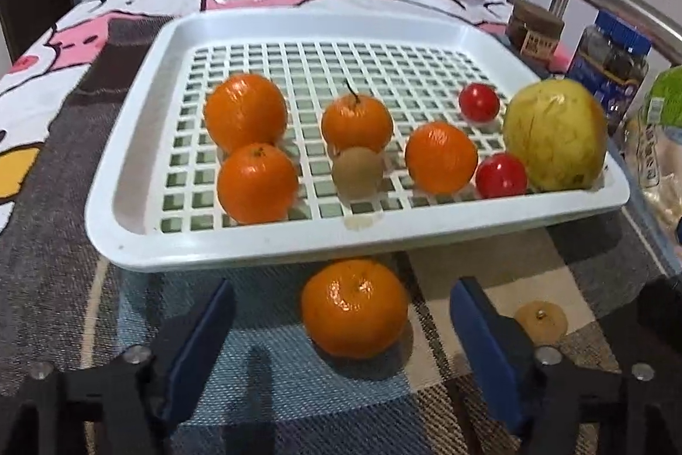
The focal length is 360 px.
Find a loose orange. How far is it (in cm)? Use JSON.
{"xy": [354, 315], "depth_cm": 12.0}
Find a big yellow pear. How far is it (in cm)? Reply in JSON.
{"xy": [555, 135], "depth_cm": 16.9}
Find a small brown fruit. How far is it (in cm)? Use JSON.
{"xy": [540, 320], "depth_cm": 13.0}
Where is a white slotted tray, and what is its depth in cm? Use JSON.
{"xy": [154, 158], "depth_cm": 18.2}
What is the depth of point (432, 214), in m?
0.14
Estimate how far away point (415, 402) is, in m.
0.12
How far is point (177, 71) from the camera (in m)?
0.25
